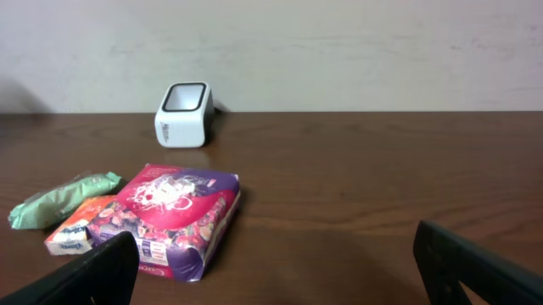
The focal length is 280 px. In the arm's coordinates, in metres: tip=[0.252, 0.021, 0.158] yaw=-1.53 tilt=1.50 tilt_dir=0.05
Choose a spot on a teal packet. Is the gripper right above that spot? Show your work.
Teal packet: at (46, 208)
Where the gripper would land: below the picture
Gap right in the picture ≈ -0.274 m
Gap up in the picture ≈ 0.182 m
Picture right, in the arm's axes = (cos(yaw), sin(yaw)) = (cos(-1.53), sin(-1.53)) = (0.041, -0.999)
Picture up, in the arm's axes = (-sin(yaw), cos(yaw)) = (0.999, 0.041)
Move = gap right × picture right + gap up × picture up = -0.274 × (0.041, -0.999) + 0.182 × (0.999, 0.041) = (0.171, 0.281) m
New position = tip + move = (0.252, 0.021) + (0.171, 0.281) = (0.423, 0.302) m
Length of the move = √(0.171² + 0.281²) = 0.329 m
Lined up (within 0.02 m)? 0.329 ≥ 0.02, so no
